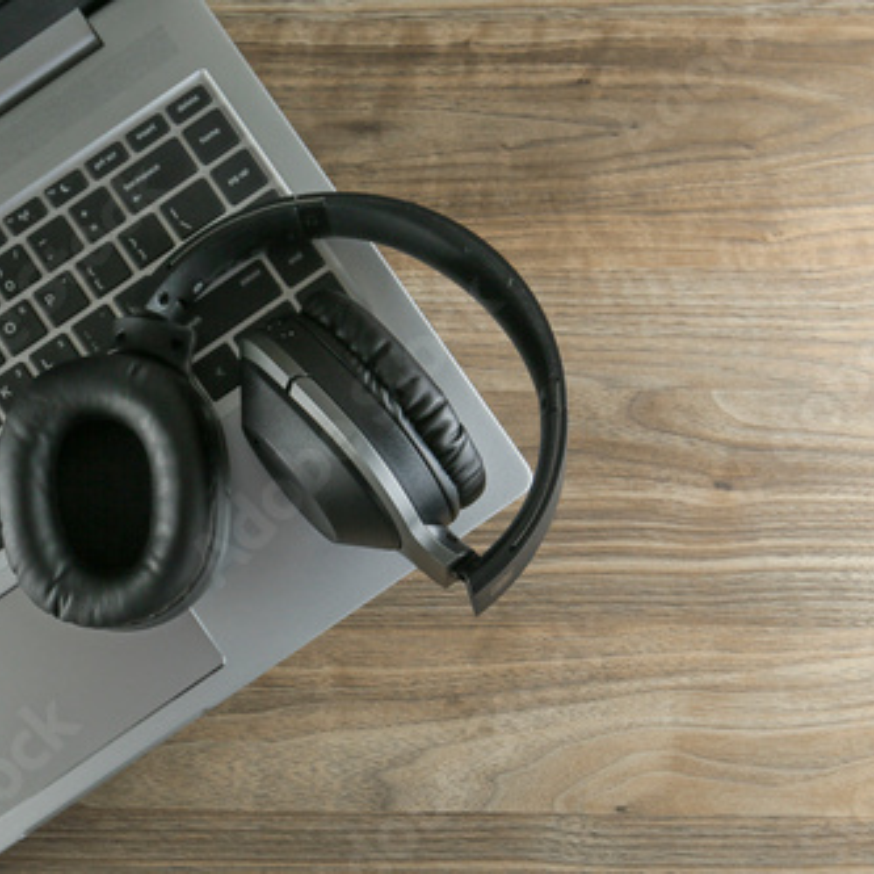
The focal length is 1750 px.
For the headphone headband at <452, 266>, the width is 0.141 metres.
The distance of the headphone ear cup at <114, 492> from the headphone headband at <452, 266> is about 0.147 metres.
